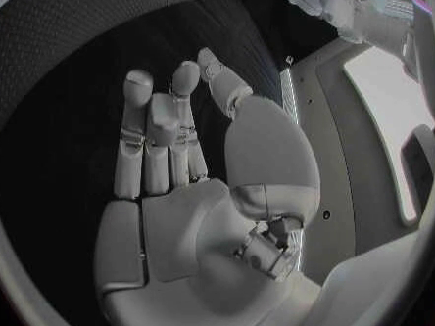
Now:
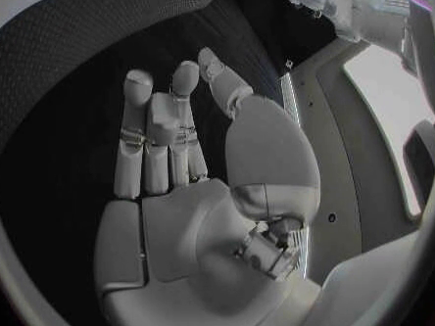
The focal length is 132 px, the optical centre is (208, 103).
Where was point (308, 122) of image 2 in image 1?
[307, 121]
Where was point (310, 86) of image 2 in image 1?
[309, 83]
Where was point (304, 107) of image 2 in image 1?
[303, 104]
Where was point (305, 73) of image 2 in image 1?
[305, 70]
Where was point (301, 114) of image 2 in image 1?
[300, 111]
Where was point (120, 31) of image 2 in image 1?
[118, 16]
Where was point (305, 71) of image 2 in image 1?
[305, 68]
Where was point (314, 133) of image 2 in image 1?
[312, 130]
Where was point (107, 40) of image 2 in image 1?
[105, 24]
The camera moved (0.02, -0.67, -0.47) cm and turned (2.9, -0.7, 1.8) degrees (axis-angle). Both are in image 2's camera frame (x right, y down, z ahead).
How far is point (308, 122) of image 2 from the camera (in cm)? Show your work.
Match in image 1: (307, 121)
Lens distortion: too large to triangulate
Estimated depth ≈ 195.1 cm
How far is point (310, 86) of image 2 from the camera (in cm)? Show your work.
Match in image 1: (309, 83)
Lens distortion: too large to triangulate
Estimated depth ≈ 215.4 cm
